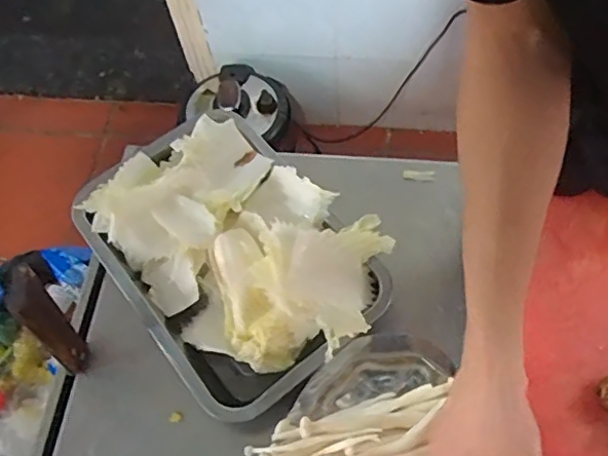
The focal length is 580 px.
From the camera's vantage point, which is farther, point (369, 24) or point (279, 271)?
point (369, 24)

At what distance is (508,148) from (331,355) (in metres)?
0.245

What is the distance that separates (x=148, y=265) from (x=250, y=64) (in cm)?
90.8

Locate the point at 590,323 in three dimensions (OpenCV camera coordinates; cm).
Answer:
(27.0, 9.0, 53.3)

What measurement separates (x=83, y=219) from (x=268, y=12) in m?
0.893

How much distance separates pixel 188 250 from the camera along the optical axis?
0.570 metres

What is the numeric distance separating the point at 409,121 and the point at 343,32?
34.8cm

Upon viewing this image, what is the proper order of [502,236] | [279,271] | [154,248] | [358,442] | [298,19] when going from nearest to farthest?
[502,236] → [358,442] → [279,271] → [154,248] → [298,19]

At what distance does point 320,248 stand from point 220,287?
0.107 m

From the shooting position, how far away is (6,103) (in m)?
1.873

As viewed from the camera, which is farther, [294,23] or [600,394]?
[294,23]

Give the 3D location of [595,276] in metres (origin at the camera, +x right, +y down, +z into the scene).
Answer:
(0.286, 0.048, 0.556)

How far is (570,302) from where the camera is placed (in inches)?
21.47

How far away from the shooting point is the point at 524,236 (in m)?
0.383

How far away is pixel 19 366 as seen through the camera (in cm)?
99.3

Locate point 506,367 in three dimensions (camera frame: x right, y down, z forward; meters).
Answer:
(0.130, 0.089, 0.366)

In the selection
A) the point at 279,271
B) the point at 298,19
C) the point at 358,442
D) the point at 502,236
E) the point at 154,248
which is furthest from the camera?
the point at 298,19

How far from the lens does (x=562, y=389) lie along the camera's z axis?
50.7cm

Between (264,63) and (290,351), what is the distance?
40.01 inches

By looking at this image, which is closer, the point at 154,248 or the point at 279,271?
the point at 279,271

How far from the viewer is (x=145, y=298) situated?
23.10 inches

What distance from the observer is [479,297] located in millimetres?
372

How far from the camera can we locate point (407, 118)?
1617 mm
